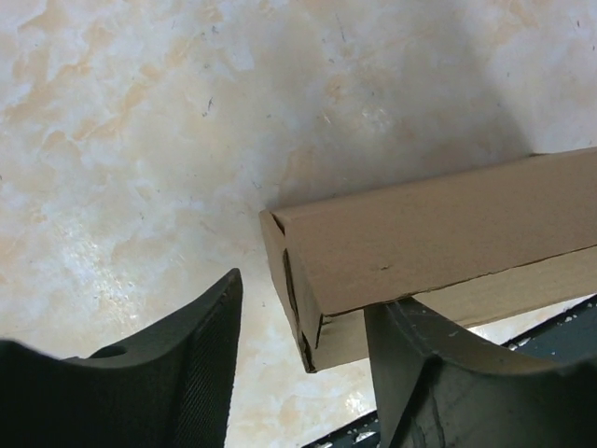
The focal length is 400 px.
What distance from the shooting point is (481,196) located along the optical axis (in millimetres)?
146

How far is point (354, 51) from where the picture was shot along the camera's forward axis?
232mm

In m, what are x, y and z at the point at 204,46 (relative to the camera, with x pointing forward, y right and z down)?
(0.222, -0.052, -0.098)

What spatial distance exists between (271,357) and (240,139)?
0.462 ft

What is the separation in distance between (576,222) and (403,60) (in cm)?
14.6

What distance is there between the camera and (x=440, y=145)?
0.249 meters

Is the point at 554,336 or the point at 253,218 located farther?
the point at 554,336

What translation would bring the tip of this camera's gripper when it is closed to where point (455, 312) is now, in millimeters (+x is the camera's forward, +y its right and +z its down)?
(-7, 53, 12)

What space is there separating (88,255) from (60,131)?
0.071m

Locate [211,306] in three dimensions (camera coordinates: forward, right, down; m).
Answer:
(0.104, -0.022, 0.021)

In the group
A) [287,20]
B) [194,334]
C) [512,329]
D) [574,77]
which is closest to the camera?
[194,334]

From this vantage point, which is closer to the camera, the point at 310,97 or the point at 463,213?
the point at 463,213

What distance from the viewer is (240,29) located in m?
0.222

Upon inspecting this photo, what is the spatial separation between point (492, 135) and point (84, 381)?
26.4 centimetres

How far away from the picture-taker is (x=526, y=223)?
131mm

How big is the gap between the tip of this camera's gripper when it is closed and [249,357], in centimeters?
13.5

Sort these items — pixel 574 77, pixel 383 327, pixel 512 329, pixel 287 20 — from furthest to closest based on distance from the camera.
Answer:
pixel 512 329
pixel 574 77
pixel 287 20
pixel 383 327

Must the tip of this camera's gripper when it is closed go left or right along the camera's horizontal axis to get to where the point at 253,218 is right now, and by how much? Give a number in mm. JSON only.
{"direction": "left", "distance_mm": 30}

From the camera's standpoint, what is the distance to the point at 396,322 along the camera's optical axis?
94mm

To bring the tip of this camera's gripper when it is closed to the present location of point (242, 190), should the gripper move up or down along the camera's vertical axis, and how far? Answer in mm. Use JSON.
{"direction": "up", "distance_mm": 39}

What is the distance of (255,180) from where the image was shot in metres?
0.240

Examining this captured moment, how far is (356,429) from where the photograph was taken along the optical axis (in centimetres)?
28.2

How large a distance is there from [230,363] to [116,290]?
15.2 cm

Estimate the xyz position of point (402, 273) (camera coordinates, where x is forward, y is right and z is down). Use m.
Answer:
(0.119, 0.031, 0.015)

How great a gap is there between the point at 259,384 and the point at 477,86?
0.770 feet

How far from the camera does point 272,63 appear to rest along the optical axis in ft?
0.747
